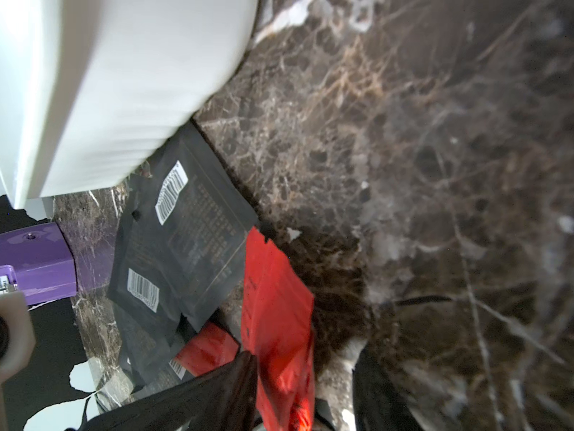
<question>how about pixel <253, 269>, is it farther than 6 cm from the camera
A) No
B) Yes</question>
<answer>B</answer>
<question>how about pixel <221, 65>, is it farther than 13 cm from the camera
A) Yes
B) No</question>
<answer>B</answer>
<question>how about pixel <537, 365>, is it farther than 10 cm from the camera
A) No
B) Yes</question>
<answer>A</answer>
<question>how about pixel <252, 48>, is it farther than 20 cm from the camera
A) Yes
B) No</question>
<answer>B</answer>
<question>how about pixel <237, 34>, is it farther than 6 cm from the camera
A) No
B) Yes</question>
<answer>B</answer>
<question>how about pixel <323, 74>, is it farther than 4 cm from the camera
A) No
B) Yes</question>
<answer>B</answer>
